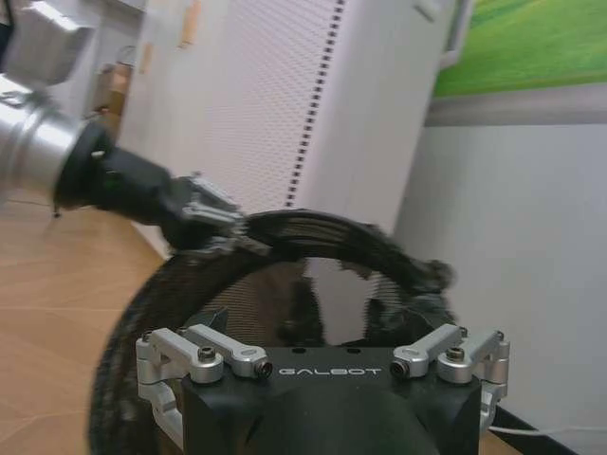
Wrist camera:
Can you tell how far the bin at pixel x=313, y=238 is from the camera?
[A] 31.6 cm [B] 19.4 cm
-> [A]
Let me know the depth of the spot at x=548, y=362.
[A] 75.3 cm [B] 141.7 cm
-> [A]
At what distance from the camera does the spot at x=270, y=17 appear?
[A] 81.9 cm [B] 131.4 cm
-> [A]
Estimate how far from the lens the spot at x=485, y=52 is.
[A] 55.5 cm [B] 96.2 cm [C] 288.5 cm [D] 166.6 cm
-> [B]
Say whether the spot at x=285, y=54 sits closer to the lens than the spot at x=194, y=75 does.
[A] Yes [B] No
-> [A]
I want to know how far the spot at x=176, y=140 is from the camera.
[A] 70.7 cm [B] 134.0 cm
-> [B]
